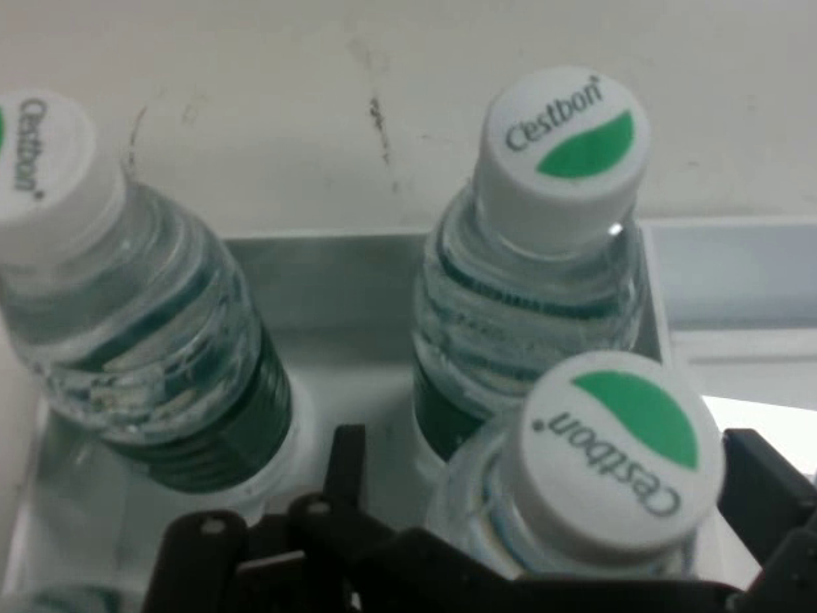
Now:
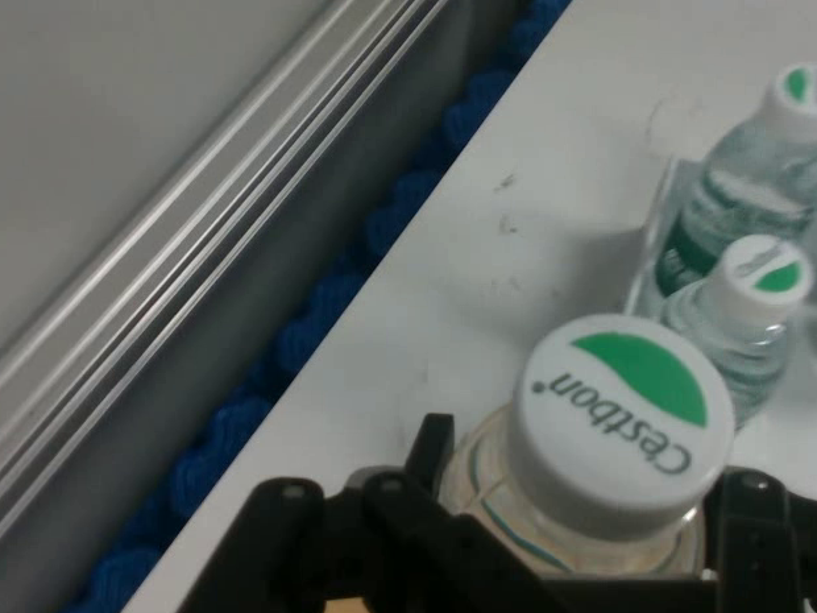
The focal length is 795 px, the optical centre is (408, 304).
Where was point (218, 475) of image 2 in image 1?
out of view
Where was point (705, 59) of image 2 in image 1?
[198, 36]
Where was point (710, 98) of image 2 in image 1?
[213, 93]
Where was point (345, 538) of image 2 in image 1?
moved
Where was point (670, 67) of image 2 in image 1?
[149, 62]
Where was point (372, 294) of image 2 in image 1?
out of view
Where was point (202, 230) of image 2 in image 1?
out of view
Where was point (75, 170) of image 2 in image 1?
out of view
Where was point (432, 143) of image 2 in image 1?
out of view
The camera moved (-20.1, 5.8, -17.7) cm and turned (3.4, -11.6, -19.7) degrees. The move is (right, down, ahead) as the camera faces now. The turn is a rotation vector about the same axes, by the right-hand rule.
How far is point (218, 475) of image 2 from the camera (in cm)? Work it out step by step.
Same point in image 1: out of view, so can't triangulate
Depth ≈ 67.7 cm
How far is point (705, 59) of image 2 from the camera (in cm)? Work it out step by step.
Same point in image 1: (198, 36)
Lens distortion: small
Without the rotation = (198, 36) rotated by (-3.4, 11.6, 19.7) degrees = (453, 66)
Disparity in x = 453 − 705 = -252 px
Pixels from centre = 453 − 408 = 45 px
Depth = (focal length × move right − pixels from centre × move ahead) / disparity = (795 × (-20.1) − 45 × (-17.7)) / (-252) = (-15979.5 − (-796.5)) / (-252) = -15183 / (-252) = 60.2 cm
